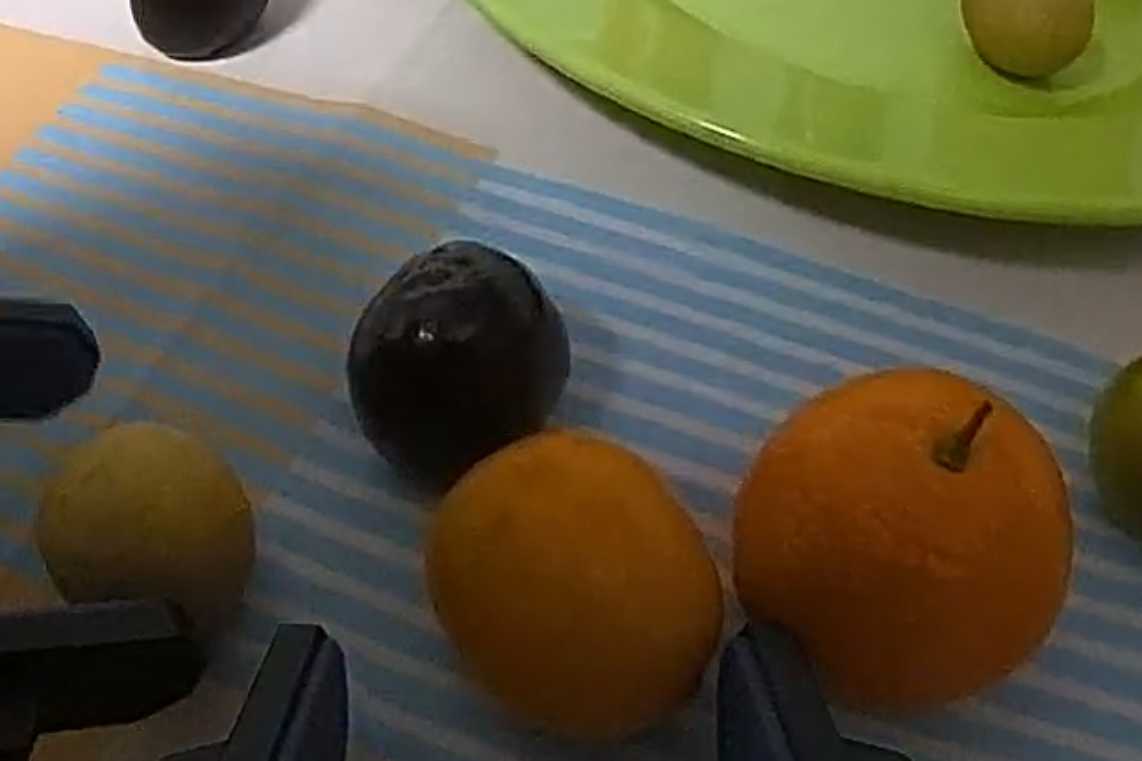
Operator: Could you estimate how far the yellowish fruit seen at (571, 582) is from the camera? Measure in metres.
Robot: 0.115
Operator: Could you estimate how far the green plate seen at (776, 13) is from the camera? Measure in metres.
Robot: 0.214
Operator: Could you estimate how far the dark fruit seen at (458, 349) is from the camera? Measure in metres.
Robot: 0.137
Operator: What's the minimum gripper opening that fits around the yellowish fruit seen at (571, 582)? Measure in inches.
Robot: 1.1
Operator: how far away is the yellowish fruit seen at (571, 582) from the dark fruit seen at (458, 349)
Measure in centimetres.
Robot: 3.5
